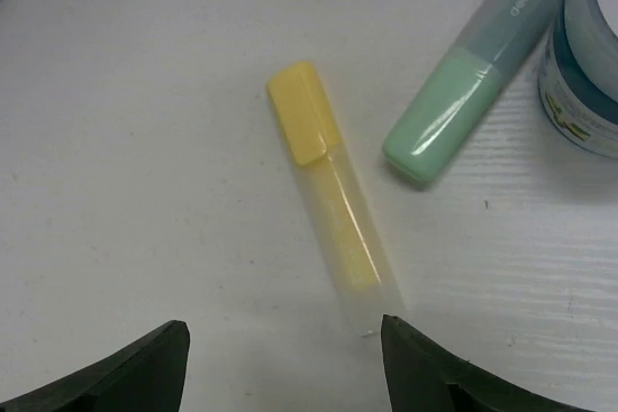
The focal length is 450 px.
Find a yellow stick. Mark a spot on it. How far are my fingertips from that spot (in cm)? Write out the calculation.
Where the fingertips would meet: at (284, 328), depth ≈ 14.9 cm
Yellow stick: at (326, 206), depth ≈ 18.1 cm
Ahead = object depth - fingertip depth = 18.1 - 14.9 = 3.2 cm
Right of the fingertips ≈ 1.6 cm
Down from the fingertips ≈ -4.5 cm
Straight-line distance = √(ahead² + right² + down²) = √(3.2² + 1.6² + (-4.5)²) = 5.7 cm
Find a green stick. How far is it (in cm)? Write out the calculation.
Pixel: (445, 110)
Opposite edges: (442, 59), (496, 98)
Size in the image = √((496 - 442)² + (98 - 59)²) = 67 px
True size ≈ 2.4 cm
Distance = focal length × true size / size in the image = 450 × 2.4 / 67 = 16.1 cm
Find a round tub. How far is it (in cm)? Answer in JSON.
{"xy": [607, 76], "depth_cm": 10.3}
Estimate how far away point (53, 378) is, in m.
0.265
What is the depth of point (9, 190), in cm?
27.3
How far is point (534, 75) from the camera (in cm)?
16.1
